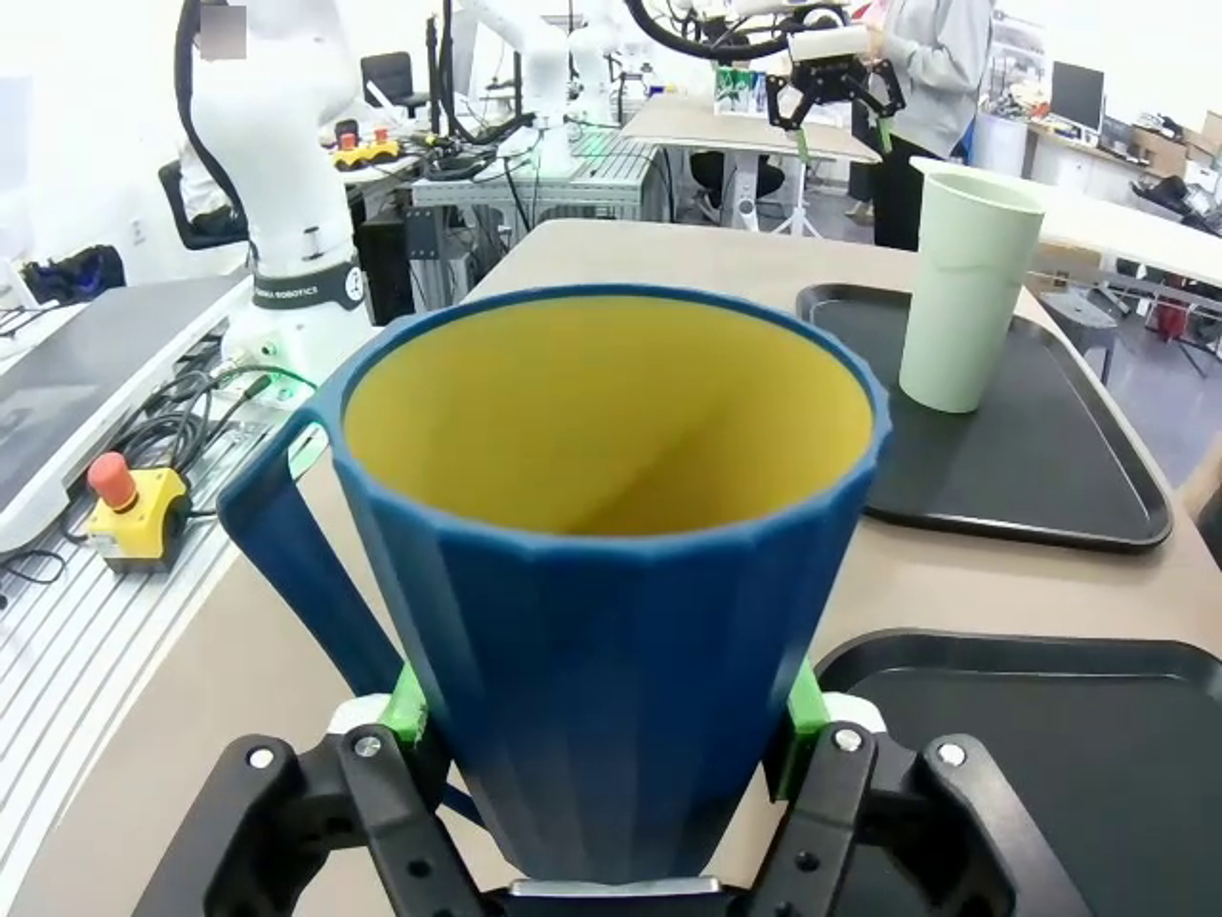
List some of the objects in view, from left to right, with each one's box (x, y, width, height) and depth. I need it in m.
1. black office chair: [158, 160, 90, 90]; 1.987 m
2. black office chair: [361, 52, 69, 65]; 3.725 m
3. black tray: [798, 285, 374, 267]; 0.413 m
4. black tray: [817, 630, 405, 287]; 0.234 m
5. light green cup: [899, 168, 145, 245]; 0.374 m
6. black computer monitor: [1050, 61, 56, 71]; 2.788 m
7. cardboard box: [1134, 128, 54, 50]; 2.758 m

